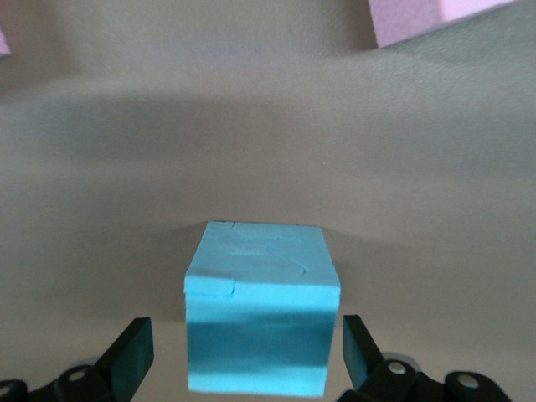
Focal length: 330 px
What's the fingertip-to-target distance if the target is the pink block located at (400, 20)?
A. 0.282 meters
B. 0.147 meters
B.
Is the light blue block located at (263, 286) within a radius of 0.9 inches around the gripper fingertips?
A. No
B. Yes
A.
